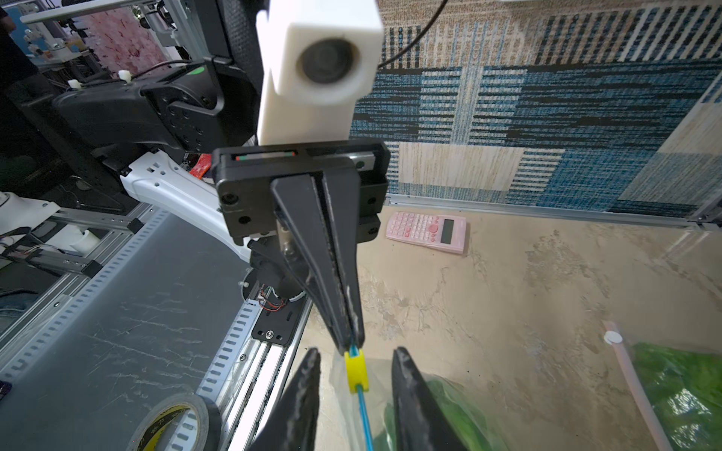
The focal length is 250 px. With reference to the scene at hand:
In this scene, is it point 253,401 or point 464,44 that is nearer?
point 253,401

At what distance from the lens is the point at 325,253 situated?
120mm

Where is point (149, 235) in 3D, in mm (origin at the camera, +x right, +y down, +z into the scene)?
(-510, 28, 623)

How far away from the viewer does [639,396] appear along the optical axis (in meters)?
0.28

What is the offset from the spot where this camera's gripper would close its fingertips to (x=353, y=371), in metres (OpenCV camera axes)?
(-0.002, 0.009, 0.014)

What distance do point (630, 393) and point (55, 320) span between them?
0.96m

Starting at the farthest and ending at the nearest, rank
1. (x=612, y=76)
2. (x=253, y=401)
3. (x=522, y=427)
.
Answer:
(x=612, y=76) → (x=253, y=401) → (x=522, y=427)

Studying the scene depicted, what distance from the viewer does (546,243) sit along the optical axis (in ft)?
1.58

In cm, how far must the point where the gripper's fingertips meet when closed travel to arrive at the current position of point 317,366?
1.6

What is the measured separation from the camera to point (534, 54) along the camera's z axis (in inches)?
16.07

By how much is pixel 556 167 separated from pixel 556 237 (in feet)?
0.47

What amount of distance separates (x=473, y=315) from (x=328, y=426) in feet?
0.87

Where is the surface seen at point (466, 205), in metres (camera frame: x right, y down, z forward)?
(0.262, -0.040, 0.605)

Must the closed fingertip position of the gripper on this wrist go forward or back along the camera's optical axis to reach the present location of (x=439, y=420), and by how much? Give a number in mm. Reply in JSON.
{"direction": "back", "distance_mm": 30}

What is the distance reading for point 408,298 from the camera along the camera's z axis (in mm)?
444

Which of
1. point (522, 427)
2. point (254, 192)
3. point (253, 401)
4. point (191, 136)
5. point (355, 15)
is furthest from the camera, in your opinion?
point (253, 401)

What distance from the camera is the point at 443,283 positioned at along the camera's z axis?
456mm

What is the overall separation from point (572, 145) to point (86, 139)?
0.74 meters

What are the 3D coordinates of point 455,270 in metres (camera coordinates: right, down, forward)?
(0.182, 0.080, 0.469)

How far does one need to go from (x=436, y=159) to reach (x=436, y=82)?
0.16 m

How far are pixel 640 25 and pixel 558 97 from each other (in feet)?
0.37

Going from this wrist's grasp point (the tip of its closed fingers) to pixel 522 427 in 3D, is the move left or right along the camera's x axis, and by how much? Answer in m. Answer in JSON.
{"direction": "right", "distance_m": 0.208}

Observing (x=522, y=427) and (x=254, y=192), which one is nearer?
(x=254, y=192)

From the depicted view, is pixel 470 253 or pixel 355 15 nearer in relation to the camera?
pixel 355 15

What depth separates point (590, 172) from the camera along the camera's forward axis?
1.691 feet

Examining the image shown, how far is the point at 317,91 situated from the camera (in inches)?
3.80

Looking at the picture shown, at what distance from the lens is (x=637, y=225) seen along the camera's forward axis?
1.594 feet
